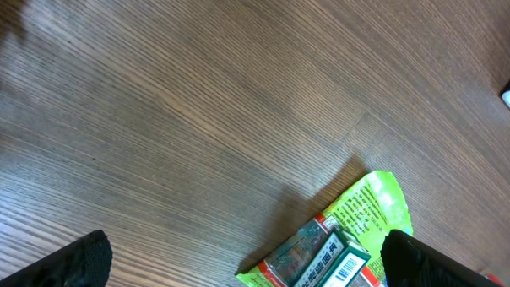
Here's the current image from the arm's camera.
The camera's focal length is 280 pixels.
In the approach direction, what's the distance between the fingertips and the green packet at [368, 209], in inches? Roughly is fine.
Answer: 6 inches
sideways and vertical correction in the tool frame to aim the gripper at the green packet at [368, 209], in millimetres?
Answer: right: 119 millimetres, then down: 101 millimetres
